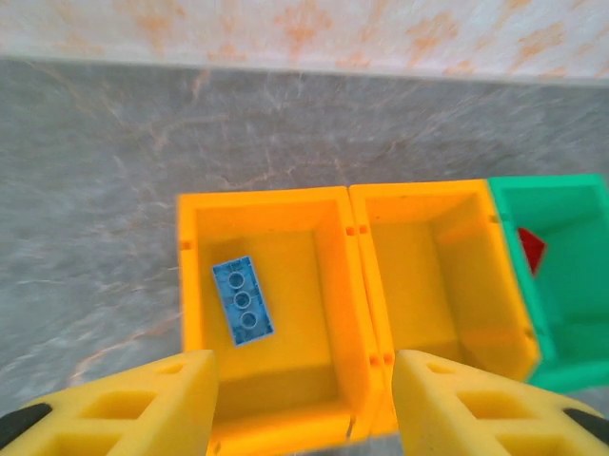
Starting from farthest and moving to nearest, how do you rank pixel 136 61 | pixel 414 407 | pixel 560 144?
pixel 560 144
pixel 136 61
pixel 414 407

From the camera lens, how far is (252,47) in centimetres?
38.8

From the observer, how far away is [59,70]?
0.338 metres

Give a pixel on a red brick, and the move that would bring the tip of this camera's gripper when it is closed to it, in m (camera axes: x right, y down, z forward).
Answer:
[531, 249], offset (0.222, -0.015, 0.265)

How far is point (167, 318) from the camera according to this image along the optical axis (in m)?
0.296

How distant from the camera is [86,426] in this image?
0.058m

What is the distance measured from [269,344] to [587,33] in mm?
498

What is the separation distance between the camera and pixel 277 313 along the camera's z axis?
1.020ft

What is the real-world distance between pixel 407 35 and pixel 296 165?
193 mm

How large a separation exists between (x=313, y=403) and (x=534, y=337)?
0.172 meters

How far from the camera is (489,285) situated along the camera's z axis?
0.295 metres

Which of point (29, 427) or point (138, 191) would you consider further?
point (138, 191)

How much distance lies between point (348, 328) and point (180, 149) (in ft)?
0.707

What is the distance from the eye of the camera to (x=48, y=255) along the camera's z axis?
0.954 feet

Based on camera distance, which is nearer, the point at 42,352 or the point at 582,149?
the point at 42,352

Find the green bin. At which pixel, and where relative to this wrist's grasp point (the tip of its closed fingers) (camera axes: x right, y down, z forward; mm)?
(571, 313), offset (262, 48, 265)

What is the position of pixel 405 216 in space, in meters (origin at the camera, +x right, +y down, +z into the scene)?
(0.095, -0.011, 0.335)

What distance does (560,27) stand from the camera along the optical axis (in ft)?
1.360

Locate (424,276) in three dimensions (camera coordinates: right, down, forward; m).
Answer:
(0.117, 0.045, 0.349)
